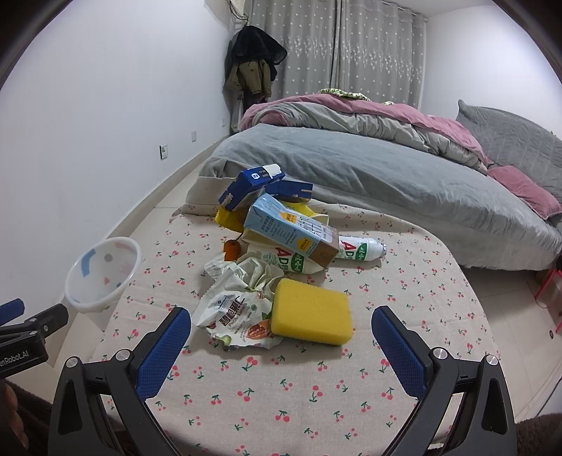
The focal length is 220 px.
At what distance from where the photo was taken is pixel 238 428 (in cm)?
14.4

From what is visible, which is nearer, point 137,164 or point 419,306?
point 419,306

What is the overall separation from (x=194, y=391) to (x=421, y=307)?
31.0cm

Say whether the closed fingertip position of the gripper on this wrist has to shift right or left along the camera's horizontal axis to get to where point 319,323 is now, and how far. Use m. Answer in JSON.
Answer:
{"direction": "right", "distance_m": 0.037}

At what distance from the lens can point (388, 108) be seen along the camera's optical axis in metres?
0.916

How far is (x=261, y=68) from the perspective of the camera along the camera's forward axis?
1.927m

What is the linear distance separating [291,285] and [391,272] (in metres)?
0.186

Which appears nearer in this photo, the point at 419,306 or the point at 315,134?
the point at 419,306

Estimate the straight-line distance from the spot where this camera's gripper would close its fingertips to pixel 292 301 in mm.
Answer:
88

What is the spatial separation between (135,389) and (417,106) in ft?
12.526

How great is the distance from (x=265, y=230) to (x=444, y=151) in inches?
52.74

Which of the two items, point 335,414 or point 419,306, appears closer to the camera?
point 335,414

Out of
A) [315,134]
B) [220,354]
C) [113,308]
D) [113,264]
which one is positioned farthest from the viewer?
[315,134]

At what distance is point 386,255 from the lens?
0.346 metres

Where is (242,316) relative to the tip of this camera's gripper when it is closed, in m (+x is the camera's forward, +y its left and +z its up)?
(0.097, 0.043, -0.040)

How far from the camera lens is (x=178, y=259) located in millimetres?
316

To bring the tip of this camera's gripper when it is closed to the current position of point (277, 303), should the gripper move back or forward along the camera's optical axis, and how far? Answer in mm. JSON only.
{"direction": "forward", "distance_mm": 80}

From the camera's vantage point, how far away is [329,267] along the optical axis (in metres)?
0.322

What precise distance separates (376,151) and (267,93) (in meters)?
2.226

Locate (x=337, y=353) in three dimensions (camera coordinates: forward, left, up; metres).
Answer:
(0.213, -0.063, -0.119)

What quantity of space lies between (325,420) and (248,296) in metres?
0.156

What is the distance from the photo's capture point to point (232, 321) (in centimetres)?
22.4

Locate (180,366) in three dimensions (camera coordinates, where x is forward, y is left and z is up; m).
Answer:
(0.188, 0.108, -0.129)

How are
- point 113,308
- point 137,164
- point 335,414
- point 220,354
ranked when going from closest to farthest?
point 335,414 → point 220,354 → point 113,308 → point 137,164

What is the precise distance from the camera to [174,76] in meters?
0.964

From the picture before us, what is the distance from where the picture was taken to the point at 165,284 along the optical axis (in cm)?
27.5

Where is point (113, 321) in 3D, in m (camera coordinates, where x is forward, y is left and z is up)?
(0.213, 0.225, -0.101)
